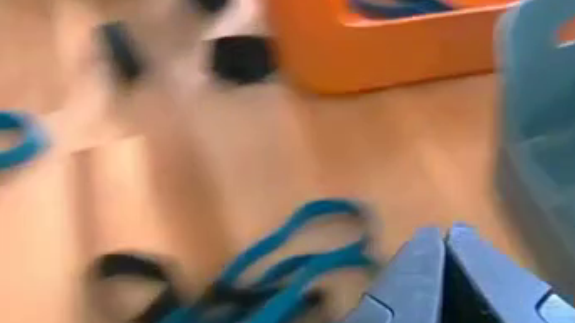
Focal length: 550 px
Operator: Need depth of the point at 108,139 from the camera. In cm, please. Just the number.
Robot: 38.7
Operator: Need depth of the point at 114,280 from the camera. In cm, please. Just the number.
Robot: 32.5
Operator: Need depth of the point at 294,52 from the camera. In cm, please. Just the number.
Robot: 36.7
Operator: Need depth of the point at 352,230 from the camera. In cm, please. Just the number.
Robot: 32.8
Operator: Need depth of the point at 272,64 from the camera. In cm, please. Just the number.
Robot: 40.9
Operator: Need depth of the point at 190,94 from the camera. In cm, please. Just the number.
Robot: 40.5
